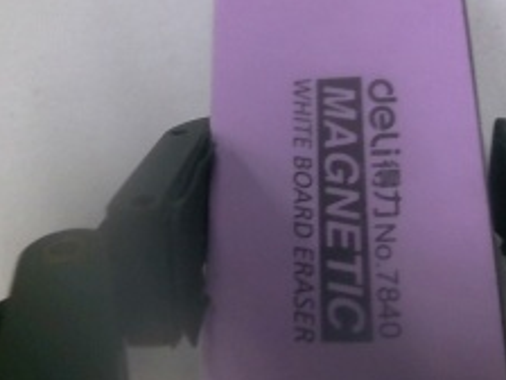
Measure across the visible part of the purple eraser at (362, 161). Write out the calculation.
Physical span ≈ 4.1 cm
Edge pixels: (217, 161), (482, 161)
Apparent span = 482 - 217 = 265 px
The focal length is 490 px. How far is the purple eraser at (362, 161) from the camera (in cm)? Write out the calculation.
Distance from the camera = focal length × physical span / apparent span = 490 × 4.1 / 265 = 7.6 cm
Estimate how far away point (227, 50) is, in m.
0.084
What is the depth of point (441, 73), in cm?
7.8
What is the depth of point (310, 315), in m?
0.070
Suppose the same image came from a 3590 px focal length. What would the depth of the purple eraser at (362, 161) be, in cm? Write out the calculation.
Distance from the camera = focal length × physical span / apparent span = 3590 × 4.1 / 265 = 55.5 cm
